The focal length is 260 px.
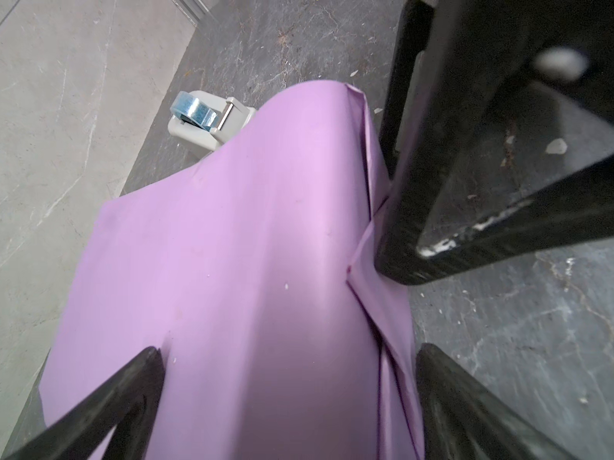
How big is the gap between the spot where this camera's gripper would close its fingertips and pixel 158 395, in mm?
51

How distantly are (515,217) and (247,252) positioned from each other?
0.260ft

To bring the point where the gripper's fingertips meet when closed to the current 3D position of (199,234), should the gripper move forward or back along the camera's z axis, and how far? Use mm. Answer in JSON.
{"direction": "forward", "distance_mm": 22}

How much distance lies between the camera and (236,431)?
0.075m

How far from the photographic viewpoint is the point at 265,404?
0.244ft

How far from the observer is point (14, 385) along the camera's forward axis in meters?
0.359

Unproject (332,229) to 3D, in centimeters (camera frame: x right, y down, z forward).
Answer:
(0.8, -0.1, 8.3)

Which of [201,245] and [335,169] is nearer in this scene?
[335,169]

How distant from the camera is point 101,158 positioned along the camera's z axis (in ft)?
1.456

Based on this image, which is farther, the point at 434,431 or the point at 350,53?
the point at 350,53

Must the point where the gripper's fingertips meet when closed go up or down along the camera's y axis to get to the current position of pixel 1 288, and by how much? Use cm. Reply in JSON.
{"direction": "down", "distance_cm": 3.3}

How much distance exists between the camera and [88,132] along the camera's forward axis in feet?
1.406

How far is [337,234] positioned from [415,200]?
25mm

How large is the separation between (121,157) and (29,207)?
161mm

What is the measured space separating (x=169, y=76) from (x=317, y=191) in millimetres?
640

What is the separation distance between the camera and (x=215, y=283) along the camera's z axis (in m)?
0.099

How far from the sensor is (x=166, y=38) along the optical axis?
0.545 meters

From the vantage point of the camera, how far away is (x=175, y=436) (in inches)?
3.34

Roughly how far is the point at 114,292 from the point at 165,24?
64.7 centimetres

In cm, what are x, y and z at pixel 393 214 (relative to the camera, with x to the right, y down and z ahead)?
(2.4, -0.4, 7.3)

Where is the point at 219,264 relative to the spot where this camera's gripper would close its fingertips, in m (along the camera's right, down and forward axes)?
(-0.028, -0.034, 0.006)

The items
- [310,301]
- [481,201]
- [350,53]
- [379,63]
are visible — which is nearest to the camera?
[310,301]

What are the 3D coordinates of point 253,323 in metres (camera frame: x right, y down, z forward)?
(-0.017, 0.028, 0.083)

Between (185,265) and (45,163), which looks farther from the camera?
(45,163)

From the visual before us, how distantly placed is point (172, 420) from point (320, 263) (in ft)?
0.237

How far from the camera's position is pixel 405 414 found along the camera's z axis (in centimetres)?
8.7

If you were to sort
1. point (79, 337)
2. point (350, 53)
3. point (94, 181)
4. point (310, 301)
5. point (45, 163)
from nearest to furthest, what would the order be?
point (310, 301)
point (79, 337)
point (350, 53)
point (45, 163)
point (94, 181)
